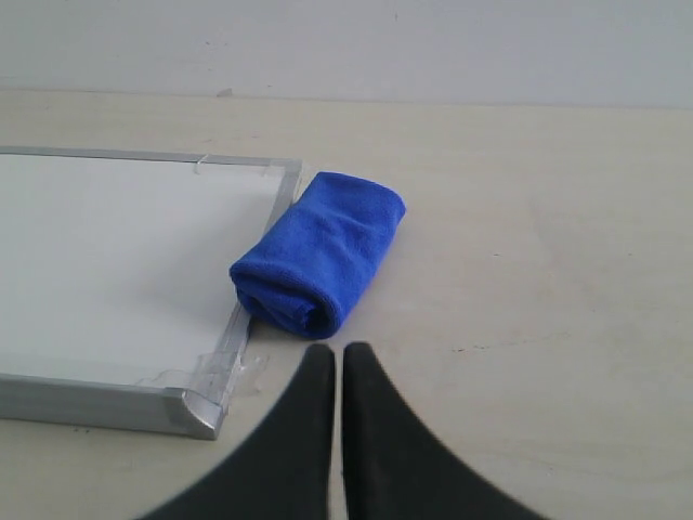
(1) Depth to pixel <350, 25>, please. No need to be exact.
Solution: 62 centimetres.
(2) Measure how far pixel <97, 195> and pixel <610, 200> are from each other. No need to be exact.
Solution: 45 centimetres.
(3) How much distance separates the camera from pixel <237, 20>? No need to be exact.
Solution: 63 centimetres.
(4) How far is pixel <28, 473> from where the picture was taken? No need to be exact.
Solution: 27 centimetres.
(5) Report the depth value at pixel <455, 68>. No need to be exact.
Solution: 64 centimetres.
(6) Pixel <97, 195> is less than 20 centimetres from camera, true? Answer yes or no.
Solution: No.
